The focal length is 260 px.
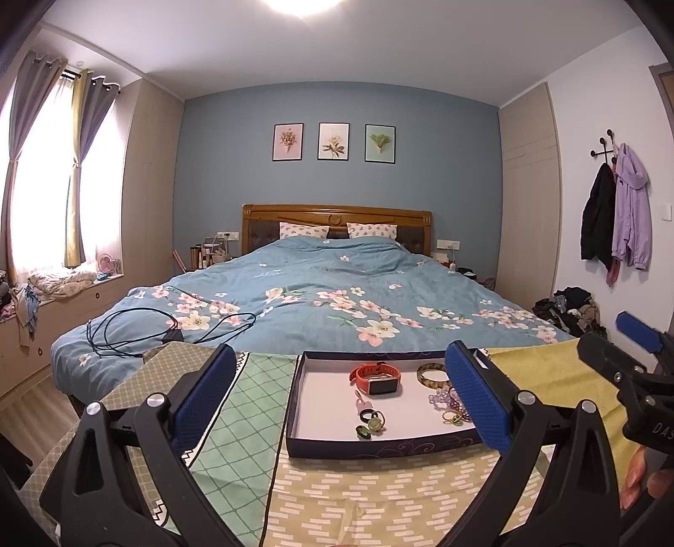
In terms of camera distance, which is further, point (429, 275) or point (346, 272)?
point (429, 275)

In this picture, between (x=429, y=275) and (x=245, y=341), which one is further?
(x=429, y=275)

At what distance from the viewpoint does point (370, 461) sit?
0.692ft

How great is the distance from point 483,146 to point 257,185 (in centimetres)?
240.0

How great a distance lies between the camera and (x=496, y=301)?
3.408 feet

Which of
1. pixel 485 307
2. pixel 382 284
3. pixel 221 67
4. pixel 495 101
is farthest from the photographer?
pixel 495 101

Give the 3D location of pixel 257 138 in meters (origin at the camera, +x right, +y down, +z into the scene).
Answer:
(-0.839, -1.352, 2.294)

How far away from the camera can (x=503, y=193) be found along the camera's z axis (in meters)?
2.297

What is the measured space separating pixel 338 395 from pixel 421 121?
266.7 cm

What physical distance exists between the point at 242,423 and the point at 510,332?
81.1 centimetres

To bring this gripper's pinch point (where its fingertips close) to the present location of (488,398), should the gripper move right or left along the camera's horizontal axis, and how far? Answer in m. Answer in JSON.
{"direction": "right", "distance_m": 0.049}

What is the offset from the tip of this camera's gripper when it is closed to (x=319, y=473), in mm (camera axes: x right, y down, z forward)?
(-19, 158, 61)

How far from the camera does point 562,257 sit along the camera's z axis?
57.79 inches

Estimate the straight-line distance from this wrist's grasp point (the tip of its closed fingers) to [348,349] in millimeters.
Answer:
479

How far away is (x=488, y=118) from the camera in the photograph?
2163mm

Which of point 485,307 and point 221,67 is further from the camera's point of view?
point 221,67

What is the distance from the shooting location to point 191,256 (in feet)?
7.522

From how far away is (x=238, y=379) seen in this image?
336mm

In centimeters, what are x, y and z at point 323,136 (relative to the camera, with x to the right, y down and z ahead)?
(-16.1, -131.3, 227.9)

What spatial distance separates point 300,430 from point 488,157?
2.937 meters

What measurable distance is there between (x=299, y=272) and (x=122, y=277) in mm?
1822

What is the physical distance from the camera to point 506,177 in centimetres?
219.8

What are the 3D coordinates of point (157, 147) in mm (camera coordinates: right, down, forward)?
(-1871, -1273, 1951)

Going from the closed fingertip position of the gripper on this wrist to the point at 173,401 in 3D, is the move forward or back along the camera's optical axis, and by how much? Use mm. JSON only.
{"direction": "back", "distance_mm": 68}

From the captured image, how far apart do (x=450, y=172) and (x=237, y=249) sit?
228.1cm

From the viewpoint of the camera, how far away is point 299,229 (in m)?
2.219

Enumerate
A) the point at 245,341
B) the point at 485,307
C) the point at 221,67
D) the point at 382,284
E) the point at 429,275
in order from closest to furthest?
the point at 245,341 → the point at 485,307 → the point at 382,284 → the point at 429,275 → the point at 221,67
